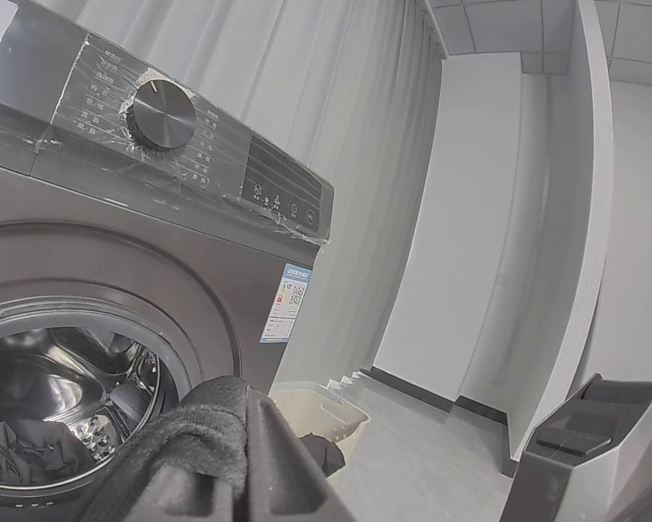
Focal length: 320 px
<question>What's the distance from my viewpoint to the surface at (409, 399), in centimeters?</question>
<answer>241.2</answer>
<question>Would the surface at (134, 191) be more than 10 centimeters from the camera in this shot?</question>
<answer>yes</answer>
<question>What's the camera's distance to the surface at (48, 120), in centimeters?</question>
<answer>14.4</answer>
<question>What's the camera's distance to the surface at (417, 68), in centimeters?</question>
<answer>219.2</answer>
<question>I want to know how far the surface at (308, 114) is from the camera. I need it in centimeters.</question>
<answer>122.4</answer>
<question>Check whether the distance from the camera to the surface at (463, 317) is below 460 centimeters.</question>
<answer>yes</answer>
